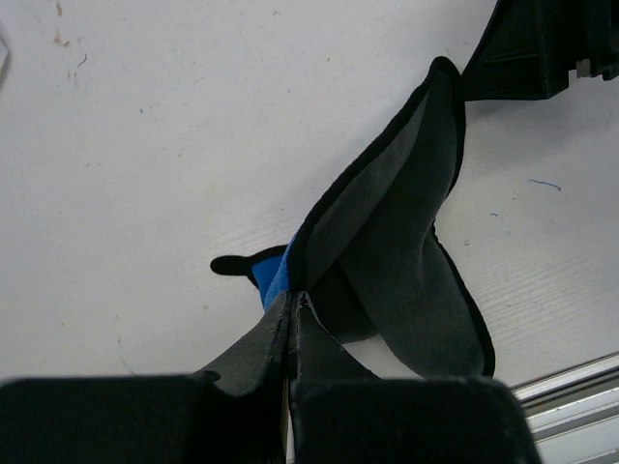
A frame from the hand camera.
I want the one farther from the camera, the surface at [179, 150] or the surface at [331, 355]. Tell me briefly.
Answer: Looks like the surface at [179, 150].
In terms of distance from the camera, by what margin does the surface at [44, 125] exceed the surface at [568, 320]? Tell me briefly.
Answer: Around 10.3 cm deeper.
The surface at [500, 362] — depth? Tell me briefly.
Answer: Maybe 28.9 cm.
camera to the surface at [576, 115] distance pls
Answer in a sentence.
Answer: The camera is 29.0 cm from the surface at [576, 115].
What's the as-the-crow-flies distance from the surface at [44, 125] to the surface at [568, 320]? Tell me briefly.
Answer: ~51.5 cm
